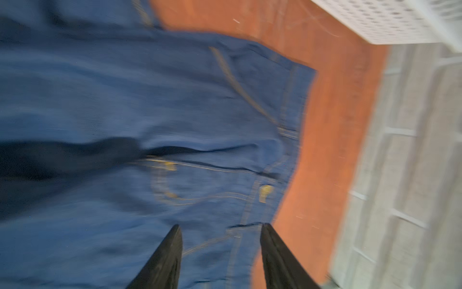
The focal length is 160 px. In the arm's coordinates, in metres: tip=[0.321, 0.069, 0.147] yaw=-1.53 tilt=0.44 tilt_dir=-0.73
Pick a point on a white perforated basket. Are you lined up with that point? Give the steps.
White perforated basket: pixel (387, 22)
Spot straight below the gripper: (192, 168)
Error right in the picture: about 0.267 m
Error up in the picture: about 0.183 m
Picture right, in the arm's axes = (cos(yaw), sin(yaw)) = (cos(-1.53), sin(-1.53)) = (0.041, -0.999)
Picture up, in the arm's axes = (-sin(yaw), cos(yaw)) = (0.999, 0.041)
Move = error right * picture right + error up * picture up = 0.267 * (0.041, -0.999) + 0.183 * (0.999, 0.041) = (0.194, -0.259) m
Goal = tip + move = (0.321, 0.069) + (0.194, -0.259) = (0.515, -0.190) m
Distance to move = sqrt(0.194^2 + (-0.259)^2) = 0.324 m
Lined up (within 0.02 m)? 0.324 >= 0.02, so no
